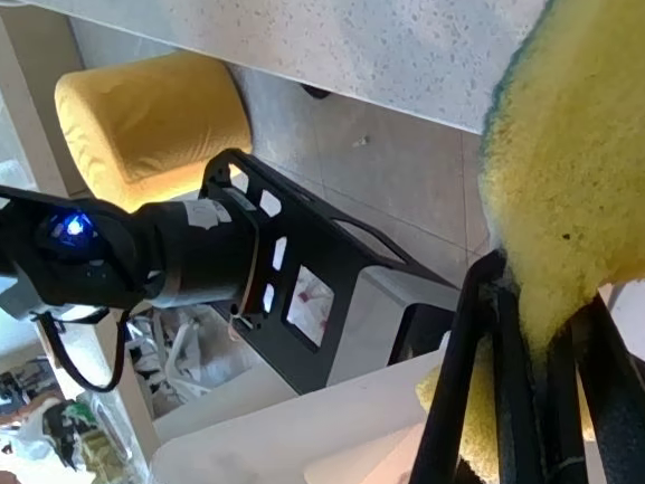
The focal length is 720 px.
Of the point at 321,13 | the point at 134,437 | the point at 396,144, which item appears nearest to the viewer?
the point at 321,13

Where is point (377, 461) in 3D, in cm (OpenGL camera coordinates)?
(2.5, -10.3, -33.5)

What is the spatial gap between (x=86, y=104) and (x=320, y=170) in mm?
664

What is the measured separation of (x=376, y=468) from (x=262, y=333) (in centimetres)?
33.0

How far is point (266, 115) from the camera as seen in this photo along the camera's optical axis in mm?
2383

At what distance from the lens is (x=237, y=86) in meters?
2.442

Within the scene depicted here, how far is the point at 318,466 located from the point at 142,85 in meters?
2.132

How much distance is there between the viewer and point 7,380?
167.15 inches

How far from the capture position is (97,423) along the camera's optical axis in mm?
1663

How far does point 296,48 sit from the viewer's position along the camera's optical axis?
48.6 centimetres

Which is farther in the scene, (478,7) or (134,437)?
(134,437)

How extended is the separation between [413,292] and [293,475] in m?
0.217

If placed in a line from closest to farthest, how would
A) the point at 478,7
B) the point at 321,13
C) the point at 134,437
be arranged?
the point at 478,7, the point at 321,13, the point at 134,437

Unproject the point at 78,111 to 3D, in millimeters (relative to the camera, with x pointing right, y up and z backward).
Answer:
(-670, 361, -2234)

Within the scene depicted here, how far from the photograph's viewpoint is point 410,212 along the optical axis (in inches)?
75.99

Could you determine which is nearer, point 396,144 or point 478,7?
point 478,7

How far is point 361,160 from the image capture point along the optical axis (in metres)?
2.035

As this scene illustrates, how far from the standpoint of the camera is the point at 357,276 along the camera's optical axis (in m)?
0.550

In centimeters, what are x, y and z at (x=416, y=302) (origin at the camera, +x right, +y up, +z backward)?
(6.5, -4.2, -50.0)

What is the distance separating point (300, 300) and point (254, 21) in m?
0.218

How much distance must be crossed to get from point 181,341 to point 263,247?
137.39 inches

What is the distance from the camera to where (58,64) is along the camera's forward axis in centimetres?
341.6
